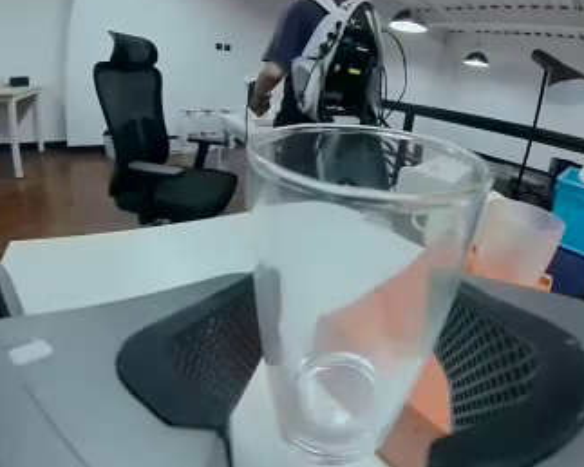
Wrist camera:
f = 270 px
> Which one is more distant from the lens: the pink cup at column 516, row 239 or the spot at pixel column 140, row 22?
spot at pixel column 140, row 22
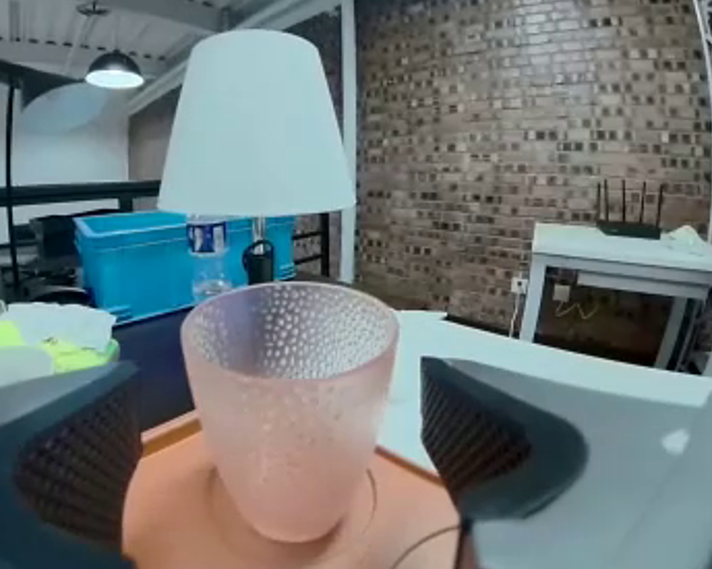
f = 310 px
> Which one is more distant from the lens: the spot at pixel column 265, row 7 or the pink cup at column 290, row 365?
spot at pixel column 265, row 7
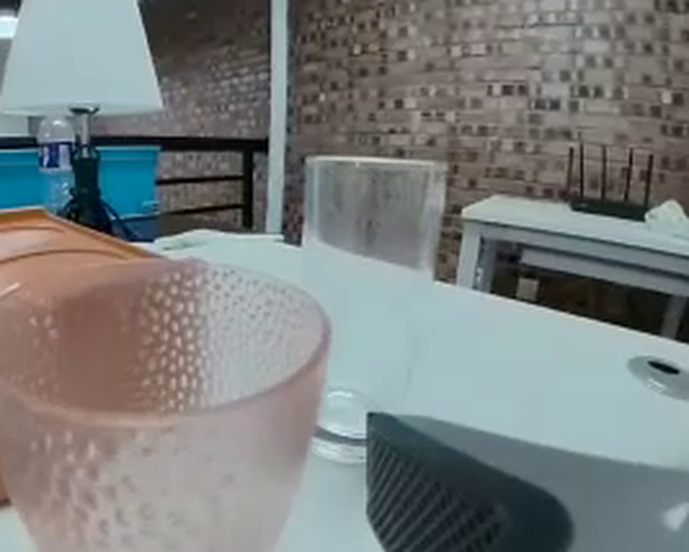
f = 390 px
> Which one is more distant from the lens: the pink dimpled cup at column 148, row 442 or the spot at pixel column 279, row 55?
spot at pixel column 279, row 55
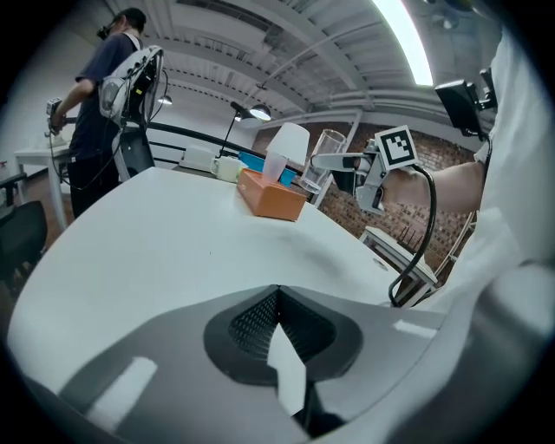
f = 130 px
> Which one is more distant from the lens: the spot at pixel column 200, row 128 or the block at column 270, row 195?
spot at pixel column 200, row 128
